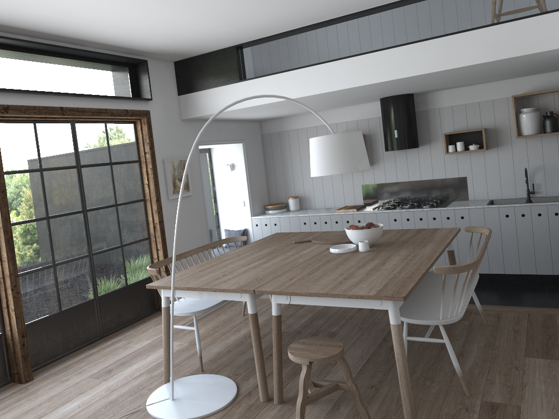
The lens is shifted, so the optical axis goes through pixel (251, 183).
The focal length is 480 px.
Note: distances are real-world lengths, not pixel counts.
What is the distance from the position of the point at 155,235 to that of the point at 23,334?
1791 millimetres

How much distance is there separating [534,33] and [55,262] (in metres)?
4.49

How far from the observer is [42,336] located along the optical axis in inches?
165

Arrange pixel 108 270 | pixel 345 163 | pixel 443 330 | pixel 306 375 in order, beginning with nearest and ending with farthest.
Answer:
pixel 306 375
pixel 443 330
pixel 345 163
pixel 108 270

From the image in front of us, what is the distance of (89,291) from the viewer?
466 centimetres

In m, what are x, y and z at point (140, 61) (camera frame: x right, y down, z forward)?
(-1.21, -1.32, 5.22)

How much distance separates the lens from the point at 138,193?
17.4ft

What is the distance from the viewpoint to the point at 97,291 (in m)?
4.73

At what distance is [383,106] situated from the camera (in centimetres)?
606

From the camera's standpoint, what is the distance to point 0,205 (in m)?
3.81

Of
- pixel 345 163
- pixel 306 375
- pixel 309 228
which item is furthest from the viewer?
pixel 309 228

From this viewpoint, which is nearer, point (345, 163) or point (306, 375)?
point (306, 375)

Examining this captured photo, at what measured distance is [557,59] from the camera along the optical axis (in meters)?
4.44

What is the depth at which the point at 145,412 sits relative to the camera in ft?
10.4

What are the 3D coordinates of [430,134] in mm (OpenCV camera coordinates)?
(2286, -628, 6153)

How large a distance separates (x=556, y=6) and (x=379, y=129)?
9.26 feet

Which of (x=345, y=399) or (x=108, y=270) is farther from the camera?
(x=108, y=270)

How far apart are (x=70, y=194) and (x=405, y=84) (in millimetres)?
3512

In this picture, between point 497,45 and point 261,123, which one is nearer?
point 497,45

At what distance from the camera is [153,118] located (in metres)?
5.39

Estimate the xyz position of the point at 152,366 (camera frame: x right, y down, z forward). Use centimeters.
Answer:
(-80, 149, 391)

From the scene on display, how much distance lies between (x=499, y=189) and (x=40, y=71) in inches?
206

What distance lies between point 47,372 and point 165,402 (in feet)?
4.61
